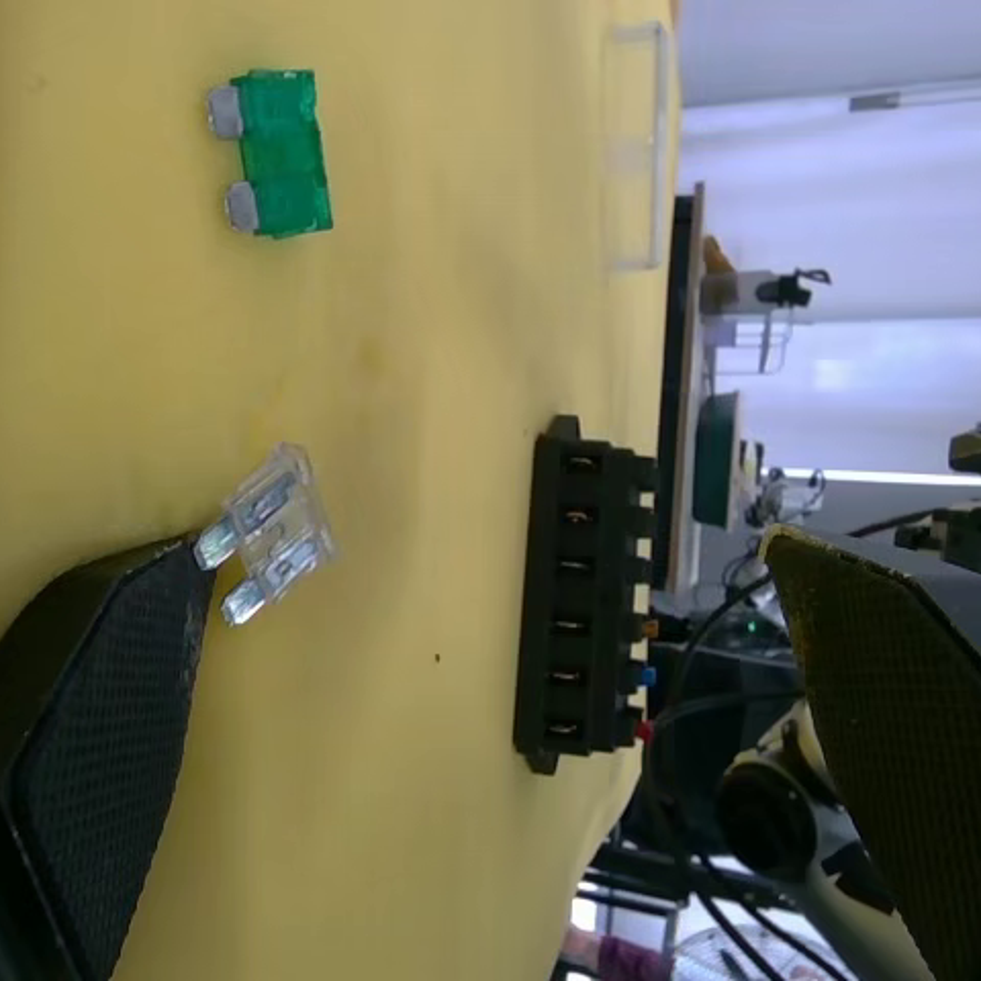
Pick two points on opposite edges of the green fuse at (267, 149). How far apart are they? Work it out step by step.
Actual size ≈ 1.9 cm
Opposite edges: (258, 69), (278, 238)
Apparent size = √((278 - 258)² + (238 - 69)²) = 170 px
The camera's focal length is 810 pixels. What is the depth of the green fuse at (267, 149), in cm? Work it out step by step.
Depth = focal length · actual size / apparent size = 810 · 1.9 / 170 = 9.1 cm
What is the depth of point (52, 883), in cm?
6.0
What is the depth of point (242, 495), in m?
0.10
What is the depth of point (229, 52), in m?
0.09
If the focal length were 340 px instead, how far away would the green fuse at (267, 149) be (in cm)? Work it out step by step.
Depth = focal length · actual size / apparent size = 340 · 1.9 / 170 = 3.8 cm
